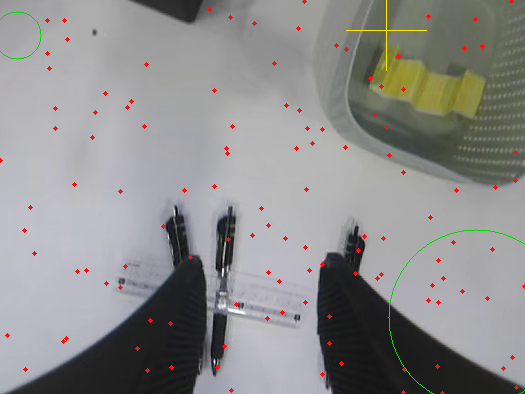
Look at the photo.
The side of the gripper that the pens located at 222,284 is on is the left.
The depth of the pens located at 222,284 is thirty-four centimetres.
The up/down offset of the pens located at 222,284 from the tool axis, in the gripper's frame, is fifteen centimetres down.
